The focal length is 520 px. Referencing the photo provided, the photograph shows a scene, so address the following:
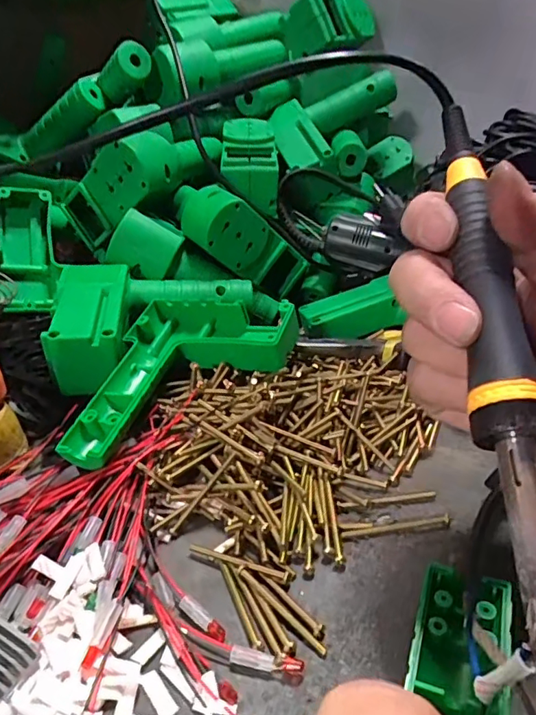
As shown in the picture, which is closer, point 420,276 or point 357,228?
point 420,276

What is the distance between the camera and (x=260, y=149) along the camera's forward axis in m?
0.489

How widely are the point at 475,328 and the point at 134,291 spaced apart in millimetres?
300

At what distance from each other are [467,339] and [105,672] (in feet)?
0.645

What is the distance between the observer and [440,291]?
6.92 inches

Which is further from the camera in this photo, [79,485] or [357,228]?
[357,228]

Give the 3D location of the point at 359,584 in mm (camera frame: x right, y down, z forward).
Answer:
(45, 110, 245)

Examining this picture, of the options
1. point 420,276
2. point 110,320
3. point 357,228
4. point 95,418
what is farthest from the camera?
point 357,228

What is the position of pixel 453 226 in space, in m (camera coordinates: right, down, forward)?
(0.066, -0.047, 0.185)

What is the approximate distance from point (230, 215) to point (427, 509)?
270mm

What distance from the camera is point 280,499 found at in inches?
11.08

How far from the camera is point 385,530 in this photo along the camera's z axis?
10.45 inches

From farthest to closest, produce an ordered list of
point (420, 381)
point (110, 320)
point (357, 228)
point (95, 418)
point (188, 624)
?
point (357, 228) → point (110, 320) → point (95, 418) → point (188, 624) → point (420, 381)

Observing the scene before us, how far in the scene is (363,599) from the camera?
238 millimetres

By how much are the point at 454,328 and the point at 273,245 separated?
299mm

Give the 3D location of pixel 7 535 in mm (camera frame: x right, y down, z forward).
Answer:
(-132, 90, 259)

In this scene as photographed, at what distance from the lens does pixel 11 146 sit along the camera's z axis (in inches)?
21.36

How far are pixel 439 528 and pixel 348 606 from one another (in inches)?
2.57

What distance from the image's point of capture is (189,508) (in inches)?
11.16

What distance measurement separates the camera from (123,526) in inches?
11.11

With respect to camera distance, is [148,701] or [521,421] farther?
[148,701]

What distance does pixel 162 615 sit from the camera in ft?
0.756

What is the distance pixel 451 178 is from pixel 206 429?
18.6cm
